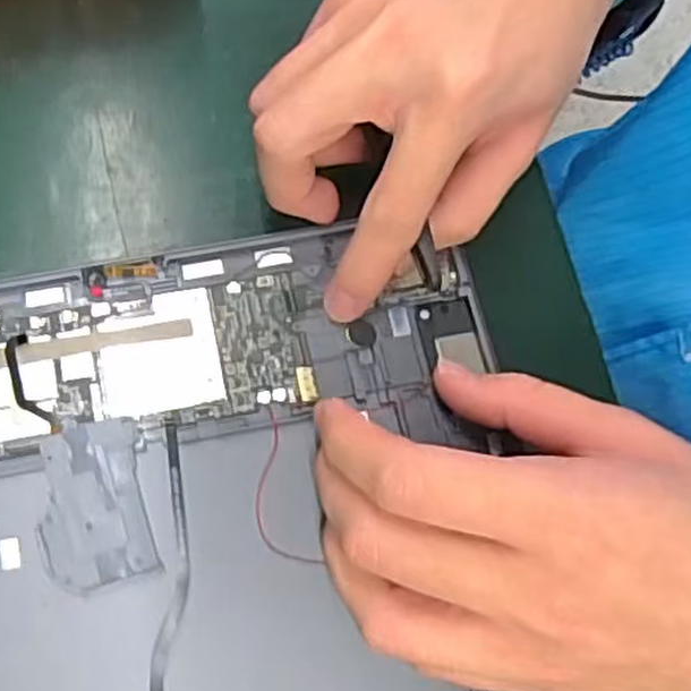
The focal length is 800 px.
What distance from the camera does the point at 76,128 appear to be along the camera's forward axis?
299 millimetres

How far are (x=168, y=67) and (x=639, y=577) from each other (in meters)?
0.24

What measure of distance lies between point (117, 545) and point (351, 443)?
8.4 cm

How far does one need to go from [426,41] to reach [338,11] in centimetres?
3.6

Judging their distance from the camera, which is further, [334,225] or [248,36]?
[248,36]

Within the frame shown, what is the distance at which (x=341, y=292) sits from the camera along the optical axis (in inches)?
10.47

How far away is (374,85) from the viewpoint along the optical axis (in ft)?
0.77

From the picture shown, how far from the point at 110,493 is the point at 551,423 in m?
0.14

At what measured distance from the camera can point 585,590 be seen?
214 millimetres

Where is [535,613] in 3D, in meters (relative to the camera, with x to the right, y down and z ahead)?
(0.044, 0.064, 0.217)

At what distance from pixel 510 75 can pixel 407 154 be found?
0.04 meters

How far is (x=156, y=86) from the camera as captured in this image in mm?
311

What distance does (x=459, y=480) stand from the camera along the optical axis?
213mm

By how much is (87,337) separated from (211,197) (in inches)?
3.20

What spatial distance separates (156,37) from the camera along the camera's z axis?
320 mm

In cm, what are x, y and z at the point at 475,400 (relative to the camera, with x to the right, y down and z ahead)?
(3.8, 1.5, 26.1)

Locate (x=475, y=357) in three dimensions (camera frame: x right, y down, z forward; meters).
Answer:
(0.041, 0.002, 0.282)

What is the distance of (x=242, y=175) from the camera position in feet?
1.02

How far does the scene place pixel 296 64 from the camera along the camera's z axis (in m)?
0.24
